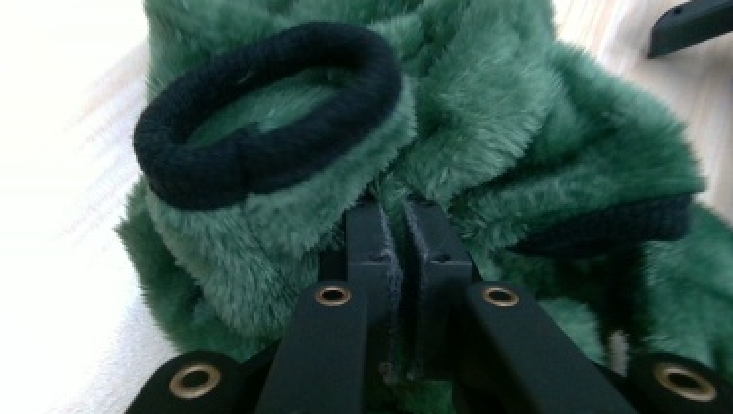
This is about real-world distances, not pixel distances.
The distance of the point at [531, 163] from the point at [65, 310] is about 12.1 centimetres.
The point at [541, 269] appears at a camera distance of 10.6 centimetres.
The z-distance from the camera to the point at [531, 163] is 9.7 centimetres.
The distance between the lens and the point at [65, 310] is 10.8 centimetres.
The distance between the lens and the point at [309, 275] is 8.9 centimetres.
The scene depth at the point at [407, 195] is 9.8 centimetres.
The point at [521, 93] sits 9.1 centimetres from the camera.
